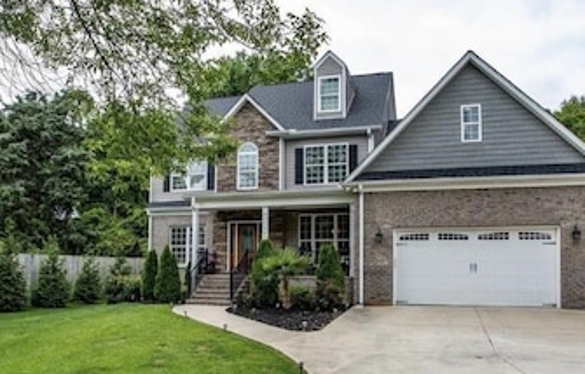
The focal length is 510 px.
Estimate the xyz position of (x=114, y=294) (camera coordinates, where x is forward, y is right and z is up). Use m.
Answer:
(17.67, -6.40, -3.85)

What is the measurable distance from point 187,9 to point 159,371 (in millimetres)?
4229

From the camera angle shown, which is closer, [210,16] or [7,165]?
[210,16]

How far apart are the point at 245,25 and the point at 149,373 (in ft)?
13.8

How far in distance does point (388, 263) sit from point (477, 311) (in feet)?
9.38

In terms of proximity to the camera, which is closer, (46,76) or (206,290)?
(46,76)

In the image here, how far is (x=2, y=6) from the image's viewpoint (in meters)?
4.87

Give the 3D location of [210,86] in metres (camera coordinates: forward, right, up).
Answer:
(6.00, -0.96, 1.13)

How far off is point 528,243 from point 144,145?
1163cm

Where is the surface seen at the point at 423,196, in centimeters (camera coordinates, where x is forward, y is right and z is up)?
(1487, 368, -33)

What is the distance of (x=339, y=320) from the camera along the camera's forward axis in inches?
459

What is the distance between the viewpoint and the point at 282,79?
18.5 ft

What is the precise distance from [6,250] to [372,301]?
11376 mm

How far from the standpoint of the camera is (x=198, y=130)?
6.43 meters

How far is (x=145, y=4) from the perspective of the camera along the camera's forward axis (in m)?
5.22

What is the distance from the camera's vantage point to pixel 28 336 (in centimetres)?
932

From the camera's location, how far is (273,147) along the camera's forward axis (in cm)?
1880

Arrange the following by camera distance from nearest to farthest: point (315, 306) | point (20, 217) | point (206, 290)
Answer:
point (315, 306) → point (206, 290) → point (20, 217)

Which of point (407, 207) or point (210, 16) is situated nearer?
point (210, 16)

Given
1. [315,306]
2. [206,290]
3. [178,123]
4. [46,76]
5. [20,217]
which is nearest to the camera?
[46,76]

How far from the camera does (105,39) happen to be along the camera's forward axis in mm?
5324

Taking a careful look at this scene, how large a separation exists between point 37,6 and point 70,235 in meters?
24.9

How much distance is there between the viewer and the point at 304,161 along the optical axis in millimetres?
18506
